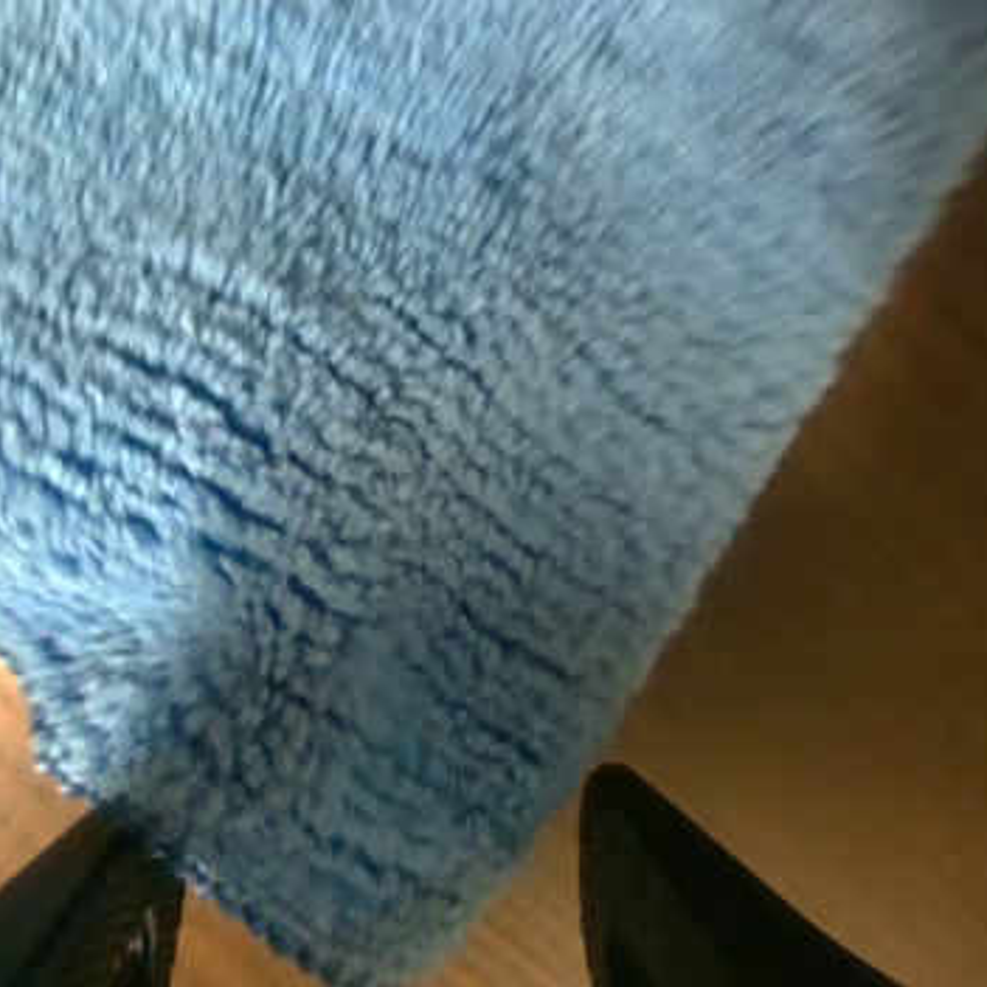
### Q: how far are the fingertips from the blue terry cloth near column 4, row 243? Roughly is fine.
7 cm

